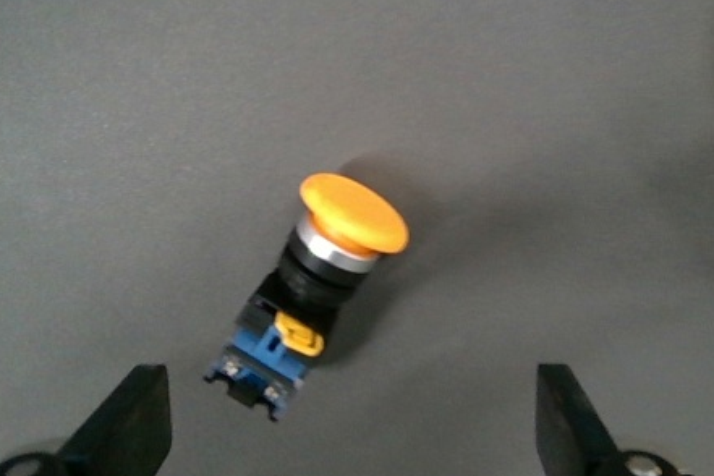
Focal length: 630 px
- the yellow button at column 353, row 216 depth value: 20 cm
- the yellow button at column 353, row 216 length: 4 cm
